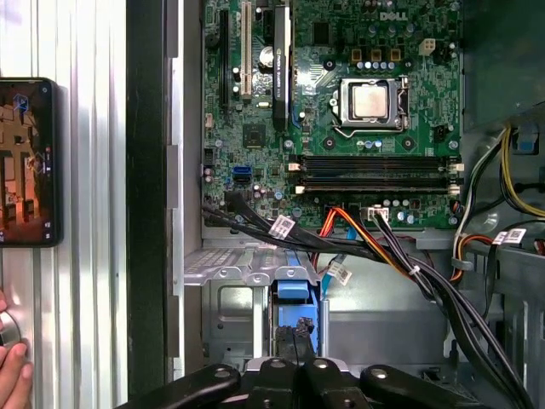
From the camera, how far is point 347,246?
269mm

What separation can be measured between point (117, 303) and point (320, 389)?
30.5 centimetres

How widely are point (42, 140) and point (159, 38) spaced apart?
9.30 inches

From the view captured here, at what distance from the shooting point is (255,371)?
0.110 m

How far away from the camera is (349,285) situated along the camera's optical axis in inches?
13.30

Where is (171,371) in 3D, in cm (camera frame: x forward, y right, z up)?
(17.0, -5.2, -8.3)

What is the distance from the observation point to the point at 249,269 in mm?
191

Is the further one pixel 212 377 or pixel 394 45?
pixel 394 45

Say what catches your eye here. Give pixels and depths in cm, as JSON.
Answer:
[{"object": "disk", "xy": [293, 318], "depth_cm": 18.1}, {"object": "motherboard", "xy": [341, 112], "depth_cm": 31.5}, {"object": "phone", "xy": [29, 163], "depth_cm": 32.7}]

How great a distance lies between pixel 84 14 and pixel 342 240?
13.32 inches

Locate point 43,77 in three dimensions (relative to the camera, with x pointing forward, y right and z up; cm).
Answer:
(32.5, -22.3, 12.8)

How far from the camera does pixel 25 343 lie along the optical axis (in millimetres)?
344

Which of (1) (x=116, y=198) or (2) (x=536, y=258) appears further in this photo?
(1) (x=116, y=198)

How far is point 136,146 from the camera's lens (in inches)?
6.45

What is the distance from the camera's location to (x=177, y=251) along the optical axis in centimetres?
17.1

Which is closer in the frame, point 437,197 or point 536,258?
point 536,258

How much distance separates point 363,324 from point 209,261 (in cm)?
18.5

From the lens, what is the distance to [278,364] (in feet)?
0.372
